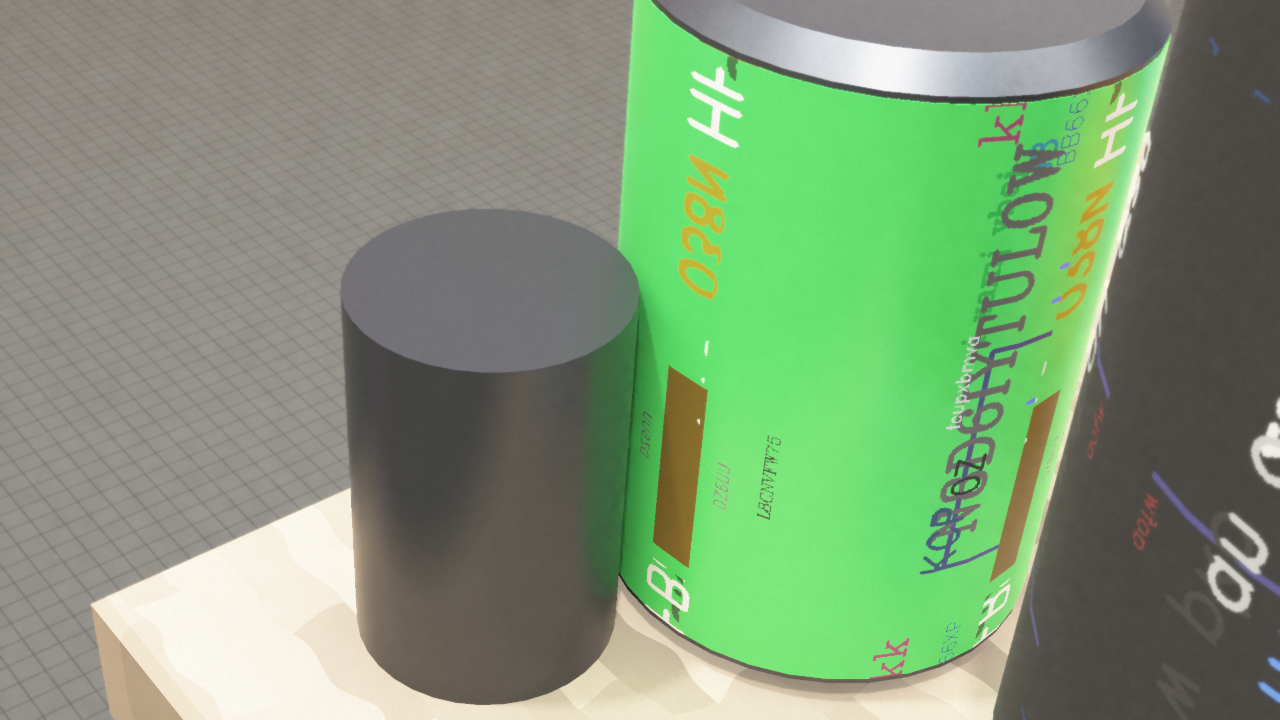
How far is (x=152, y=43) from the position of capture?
2.300 metres

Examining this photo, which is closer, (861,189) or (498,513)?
(861,189)

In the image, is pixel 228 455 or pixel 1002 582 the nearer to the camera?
pixel 1002 582

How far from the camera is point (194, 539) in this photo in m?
1.494

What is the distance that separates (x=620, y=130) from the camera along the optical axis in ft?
7.148

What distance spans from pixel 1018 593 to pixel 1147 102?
91 mm

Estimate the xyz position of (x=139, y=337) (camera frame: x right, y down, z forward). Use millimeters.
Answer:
(-523, -24, 1739)

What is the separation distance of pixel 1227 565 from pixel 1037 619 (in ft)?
0.129

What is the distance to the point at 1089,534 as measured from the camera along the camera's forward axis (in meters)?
0.162

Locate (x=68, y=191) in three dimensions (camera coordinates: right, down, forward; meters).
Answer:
(-0.676, -0.199, 1.967)

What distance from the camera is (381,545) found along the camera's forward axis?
24.7cm

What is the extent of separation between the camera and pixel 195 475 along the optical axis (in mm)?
1565

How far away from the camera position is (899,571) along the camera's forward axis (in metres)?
0.248

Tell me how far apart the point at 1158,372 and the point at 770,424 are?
9.3 cm

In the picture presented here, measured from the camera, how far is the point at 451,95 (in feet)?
7.314

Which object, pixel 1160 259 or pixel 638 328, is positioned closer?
pixel 1160 259

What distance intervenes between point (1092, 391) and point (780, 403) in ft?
0.241

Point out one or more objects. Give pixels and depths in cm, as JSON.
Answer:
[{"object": "cylinder", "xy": [487, 449], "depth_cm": 22.9}]
